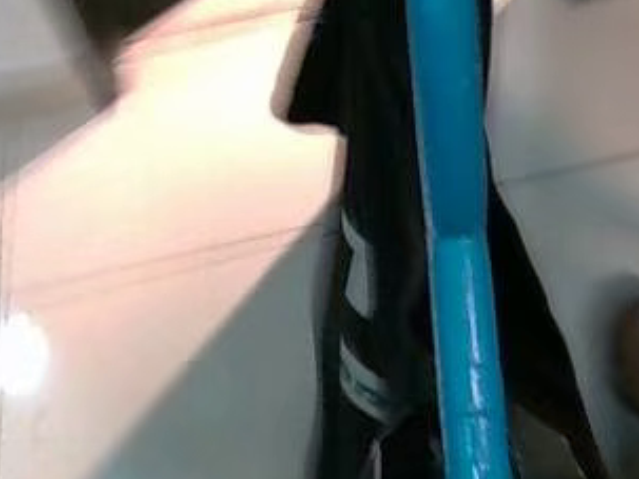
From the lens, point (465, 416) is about 2.9 inches away.
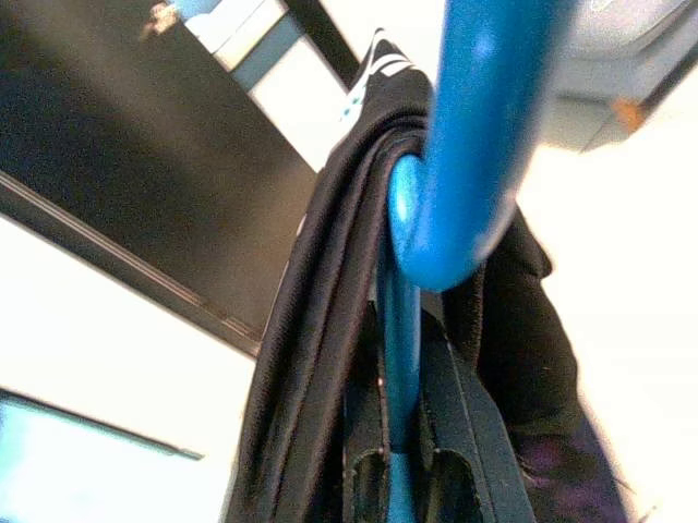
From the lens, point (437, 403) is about 2.9 inches away.
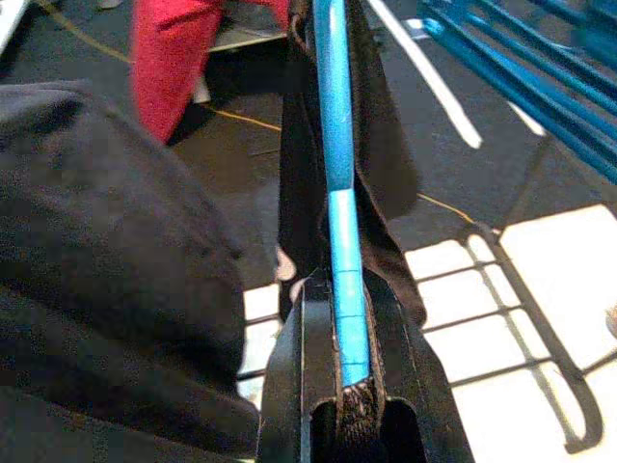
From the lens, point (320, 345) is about 2.9 inches away.
